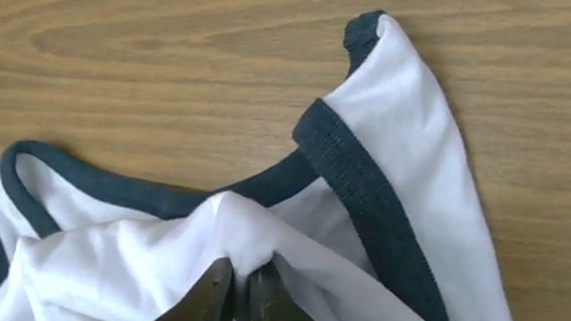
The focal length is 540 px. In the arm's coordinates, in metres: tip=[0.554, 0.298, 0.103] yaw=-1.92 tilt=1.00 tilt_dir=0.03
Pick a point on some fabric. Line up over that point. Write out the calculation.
Fabric: at (369, 223)
Where the gripper would land: (323, 253)
Offset right in the image ≈ 0.020 m
Offset up in the image ≈ 0.012 m
Image right, in the arm's axes = (cos(yaw), sin(yaw)) = (cos(-1.92), sin(-1.92)) = (-0.342, -0.940)
Image up, in the arm's axes = (-sin(yaw), cos(yaw)) = (0.940, -0.342)
Move = offset right × image right + offset up × image up = 0.020 × (-0.342, -0.940) + 0.012 × (0.940, -0.342) = (0.004, -0.023) m
Goal = tip + move = (0.554, 0.298) + (0.004, -0.023) = (0.558, 0.275) m
Length of the move = √(0.004² + (-0.023)²) = 0.023 m
Lined up to begin with (within 0.02 m)? 0.023 ≥ 0.02, so no
